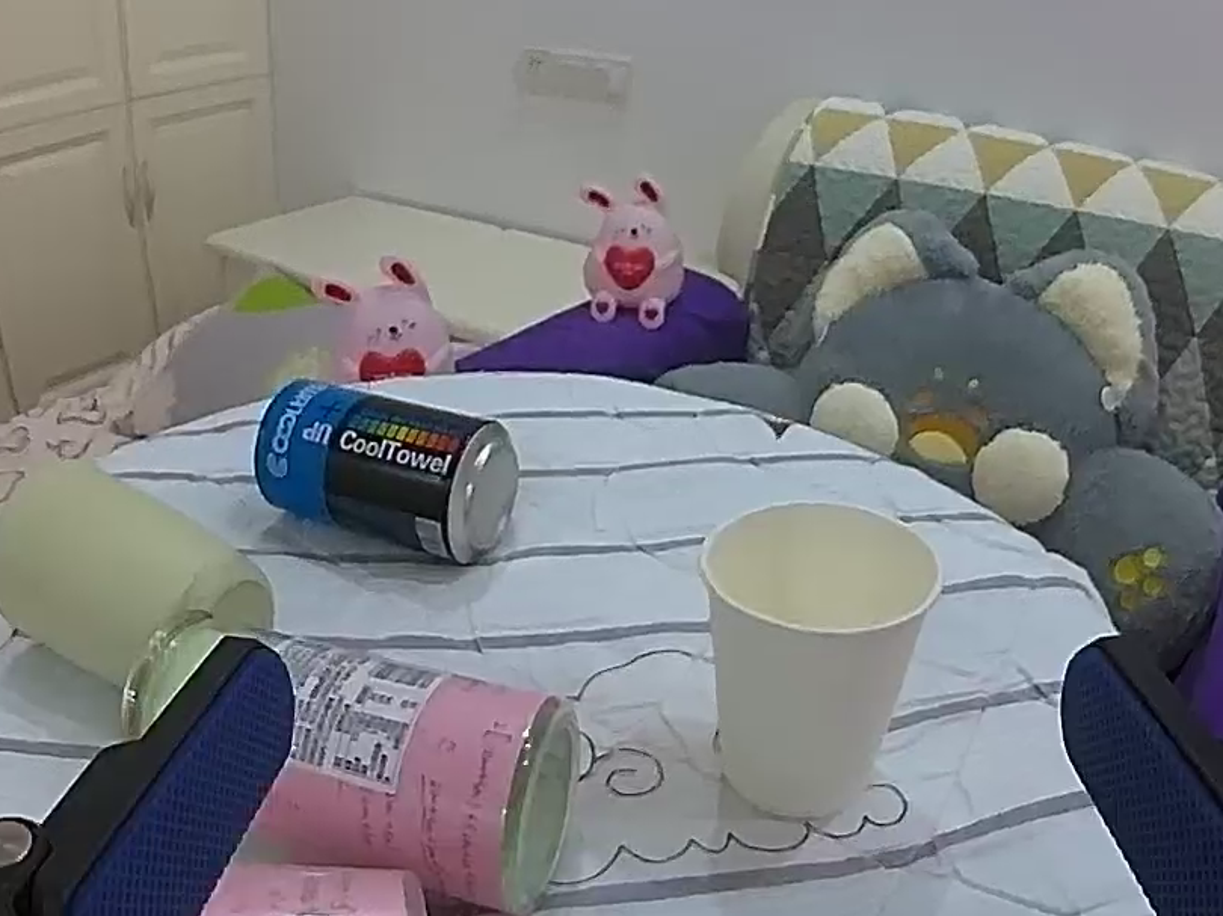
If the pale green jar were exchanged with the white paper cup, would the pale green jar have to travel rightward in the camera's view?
yes
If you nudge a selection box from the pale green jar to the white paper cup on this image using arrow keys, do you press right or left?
right
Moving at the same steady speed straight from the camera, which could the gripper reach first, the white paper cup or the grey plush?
the white paper cup
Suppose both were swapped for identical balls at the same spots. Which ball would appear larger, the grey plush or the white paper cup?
the white paper cup
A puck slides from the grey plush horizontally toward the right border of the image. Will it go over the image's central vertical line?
no
